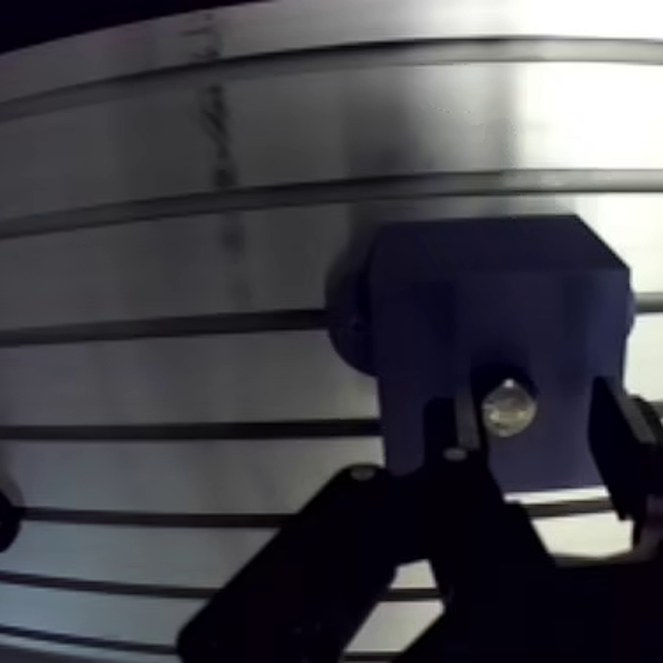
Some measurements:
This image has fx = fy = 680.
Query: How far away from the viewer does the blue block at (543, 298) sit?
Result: 7.3 inches.
